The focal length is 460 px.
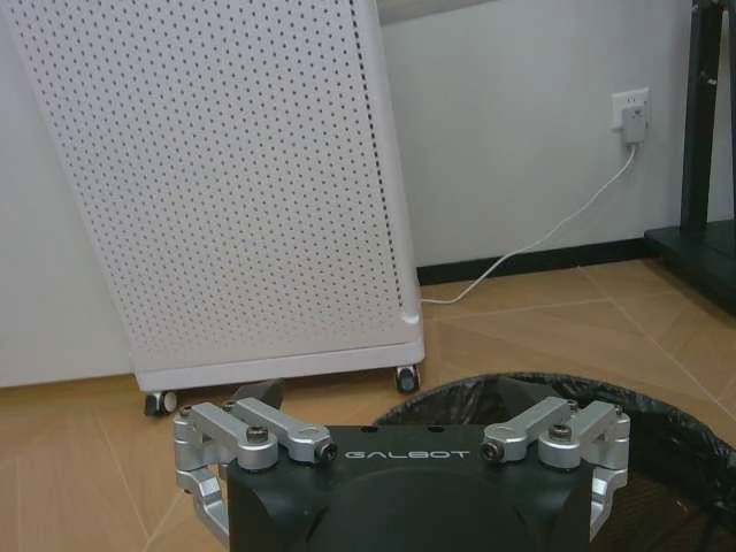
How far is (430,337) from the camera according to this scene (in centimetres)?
100.1

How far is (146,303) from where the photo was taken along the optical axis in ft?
2.714

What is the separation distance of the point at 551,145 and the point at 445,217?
1.055 feet

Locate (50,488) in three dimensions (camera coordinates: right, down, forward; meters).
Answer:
(-0.508, 0.330, 0.723)

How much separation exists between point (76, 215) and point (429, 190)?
81.1 cm

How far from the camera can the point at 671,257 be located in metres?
1.014

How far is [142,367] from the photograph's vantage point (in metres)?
0.880

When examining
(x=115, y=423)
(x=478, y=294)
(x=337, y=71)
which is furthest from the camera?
(x=478, y=294)

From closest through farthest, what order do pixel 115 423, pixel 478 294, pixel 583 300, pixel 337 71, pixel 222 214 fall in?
pixel 337 71 < pixel 222 214 < pixel 115 423 < pixel 583 300 < pixel 478 294

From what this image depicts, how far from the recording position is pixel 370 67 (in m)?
0.648

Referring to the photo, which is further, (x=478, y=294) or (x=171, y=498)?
(x=478, y=294)

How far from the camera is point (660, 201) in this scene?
1162 millimetres

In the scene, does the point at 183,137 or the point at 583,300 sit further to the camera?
the point at 583,300

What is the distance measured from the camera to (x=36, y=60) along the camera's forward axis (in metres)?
0.696

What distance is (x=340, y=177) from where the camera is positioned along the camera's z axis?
0.698m

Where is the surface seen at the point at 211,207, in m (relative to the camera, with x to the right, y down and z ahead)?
(-0.257, -0.123, 0.745)

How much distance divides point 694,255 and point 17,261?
136.5 centimetres

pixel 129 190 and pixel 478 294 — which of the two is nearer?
pixel 129 190

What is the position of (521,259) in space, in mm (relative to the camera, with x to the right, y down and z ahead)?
(425, -64, 1249)

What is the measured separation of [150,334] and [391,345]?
45.5 centimetres

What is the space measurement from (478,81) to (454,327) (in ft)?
2.000

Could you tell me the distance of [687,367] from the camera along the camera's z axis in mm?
748

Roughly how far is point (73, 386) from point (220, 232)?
592 mm
